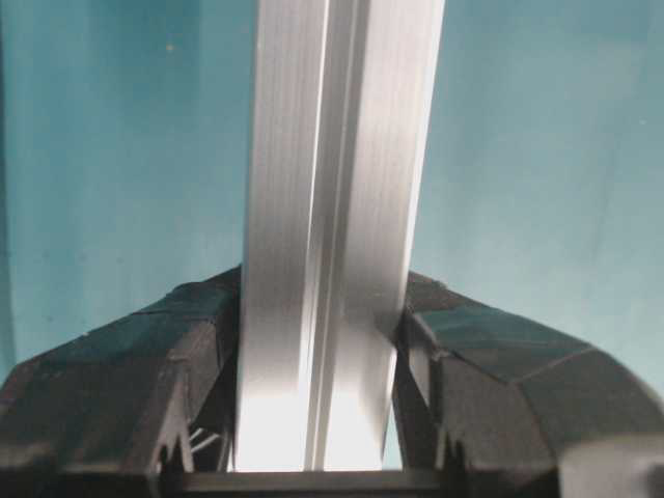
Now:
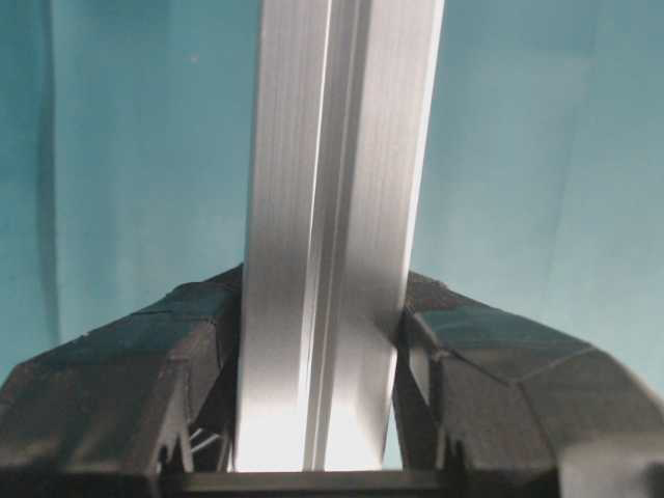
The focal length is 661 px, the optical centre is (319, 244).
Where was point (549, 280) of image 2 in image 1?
[591, 308]
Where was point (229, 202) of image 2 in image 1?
[217, 218]
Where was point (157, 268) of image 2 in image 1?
[132, 294]
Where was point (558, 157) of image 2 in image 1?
[606, 165]
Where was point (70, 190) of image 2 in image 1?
[28, 204]
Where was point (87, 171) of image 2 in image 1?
[48, 182]
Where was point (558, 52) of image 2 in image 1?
[610, 40]
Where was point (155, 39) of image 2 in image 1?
[125, 24]
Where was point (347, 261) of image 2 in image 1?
moved
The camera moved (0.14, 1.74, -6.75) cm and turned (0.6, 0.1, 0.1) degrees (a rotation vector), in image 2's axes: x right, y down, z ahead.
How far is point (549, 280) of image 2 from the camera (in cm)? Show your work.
Match in image 1: (591, 308)
Lens distortion: small
Without the rotation = (591, 308) rotated by (-0.6, -0.1, -0.1) degrees = (590, 314)
Shift in x = 590 − 549 = 41 px
Pixels from centre = 590 − 319 = 271 px
Depth = (focal length × move right − pixels from centre × move ahead) / shift = (661 × 0.14 − 271 × (-6.75)) / 41 = (92.54 − (-1829.25)) / 41 = 1921.79 / 41 = 46.9 cm
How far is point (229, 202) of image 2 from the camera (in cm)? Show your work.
Match in image 1: (217, 218)
Lens distortion: small
Without the rotation = (217, 218) rotated by (-0.6, -0.1, -0.1) degrees = (216, 225)
Shift in y = 225 − 202 = 23 px
Pixels from centre = 225 − 244 = -19 px
Depth = (focal length × move down − pixels from centre × move ahead) / shift = (661 × 1.74 − (-19) × (-6.75)) / 23 = (1150.14 − 128.25) / 23 = 1021.89 / 23 = 44.4 cm
